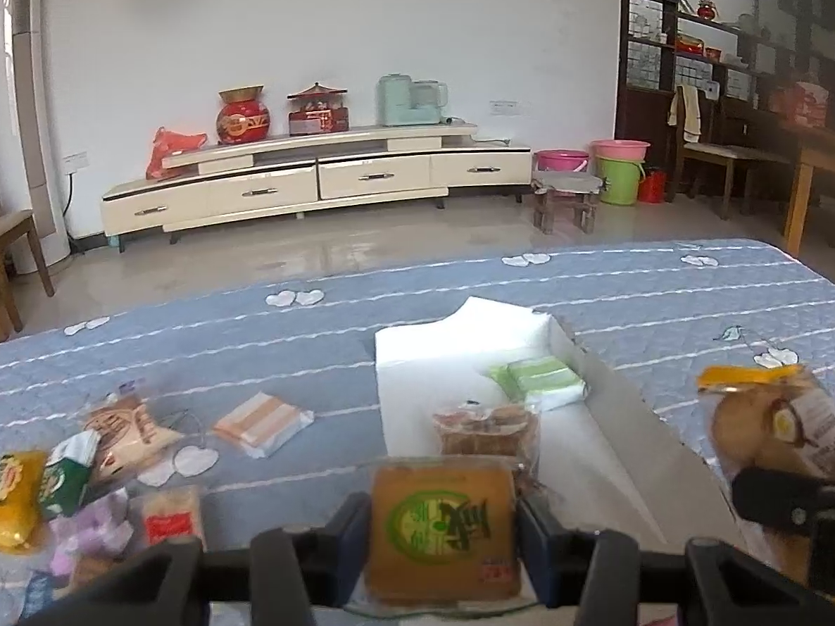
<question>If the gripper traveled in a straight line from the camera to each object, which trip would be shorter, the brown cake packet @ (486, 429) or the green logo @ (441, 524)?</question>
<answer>the green logo</answer>
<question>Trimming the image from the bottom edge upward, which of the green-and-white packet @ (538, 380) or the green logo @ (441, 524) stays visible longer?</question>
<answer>the green-and-white packet</answer>
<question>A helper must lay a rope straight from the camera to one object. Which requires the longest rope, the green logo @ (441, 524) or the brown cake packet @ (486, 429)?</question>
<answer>the brown cake packet</answer>
